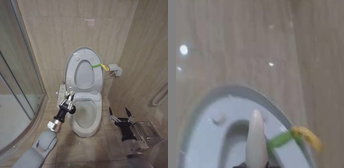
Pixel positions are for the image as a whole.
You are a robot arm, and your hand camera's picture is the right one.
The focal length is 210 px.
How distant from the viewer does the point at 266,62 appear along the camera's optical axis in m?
1.035

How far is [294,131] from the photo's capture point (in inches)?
24.01

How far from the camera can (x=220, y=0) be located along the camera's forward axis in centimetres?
99.8

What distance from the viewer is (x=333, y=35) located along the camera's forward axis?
3.057 ft

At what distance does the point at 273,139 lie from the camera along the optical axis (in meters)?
0.575

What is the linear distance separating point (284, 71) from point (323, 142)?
1.080ft

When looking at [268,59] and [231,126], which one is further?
[268,59]

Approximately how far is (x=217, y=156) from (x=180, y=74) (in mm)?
423

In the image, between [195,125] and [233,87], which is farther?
[233,87]

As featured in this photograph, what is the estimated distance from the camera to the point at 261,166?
0.658 feet

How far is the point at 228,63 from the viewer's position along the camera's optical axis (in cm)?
93.3

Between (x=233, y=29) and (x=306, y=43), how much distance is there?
0.383 meters

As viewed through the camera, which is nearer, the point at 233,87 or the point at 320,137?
the point at 233,87

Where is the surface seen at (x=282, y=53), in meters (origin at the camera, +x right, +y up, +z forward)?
(0.113, 0.119, 1.102)

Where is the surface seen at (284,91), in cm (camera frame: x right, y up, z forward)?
(11.8, -3.1, 104.2)

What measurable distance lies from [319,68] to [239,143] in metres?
0.569

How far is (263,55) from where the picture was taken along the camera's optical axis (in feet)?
3.403
